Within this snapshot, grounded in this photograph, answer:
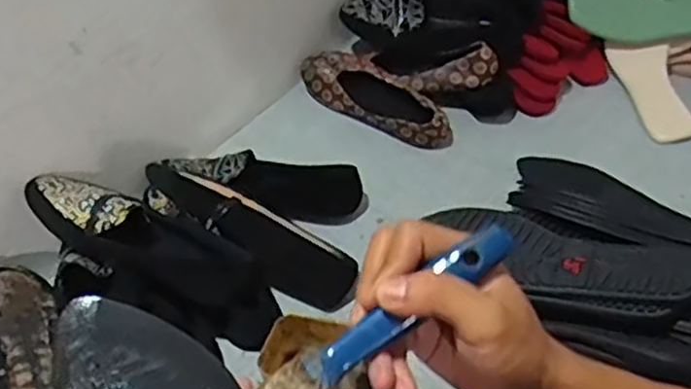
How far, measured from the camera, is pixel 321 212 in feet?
2.79

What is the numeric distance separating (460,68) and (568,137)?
161 millimetres

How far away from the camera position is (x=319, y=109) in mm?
964

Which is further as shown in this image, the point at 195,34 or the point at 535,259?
the point at 195,34

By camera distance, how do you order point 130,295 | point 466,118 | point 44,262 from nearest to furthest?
point 130,295 → point 44,262 → point 466,118

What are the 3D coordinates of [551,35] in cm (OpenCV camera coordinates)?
(27.7, -21.4, 94.7)

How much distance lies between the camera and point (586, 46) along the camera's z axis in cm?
95.8

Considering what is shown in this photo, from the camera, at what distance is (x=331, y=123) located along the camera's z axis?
93.9cm

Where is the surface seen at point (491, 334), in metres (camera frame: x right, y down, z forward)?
(0.068, 0.065, 0.329)

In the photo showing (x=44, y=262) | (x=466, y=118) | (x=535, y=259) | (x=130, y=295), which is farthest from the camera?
(x=466, y=118)

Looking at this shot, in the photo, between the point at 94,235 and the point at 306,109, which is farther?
the point at 306,109

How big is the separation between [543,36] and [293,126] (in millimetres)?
357

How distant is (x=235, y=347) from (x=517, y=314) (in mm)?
445

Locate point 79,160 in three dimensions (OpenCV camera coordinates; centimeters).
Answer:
(-28.5, -3.6, 76.7)

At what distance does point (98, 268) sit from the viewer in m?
0.69

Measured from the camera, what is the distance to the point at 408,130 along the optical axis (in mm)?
891

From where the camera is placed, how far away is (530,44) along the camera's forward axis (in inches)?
36.85

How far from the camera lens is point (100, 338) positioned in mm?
376

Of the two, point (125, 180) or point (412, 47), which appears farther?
point (412, 47)

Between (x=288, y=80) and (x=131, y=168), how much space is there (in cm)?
26.0

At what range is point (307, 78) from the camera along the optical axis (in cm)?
96.5

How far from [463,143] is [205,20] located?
1.141ft

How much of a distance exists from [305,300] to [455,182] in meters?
0.25
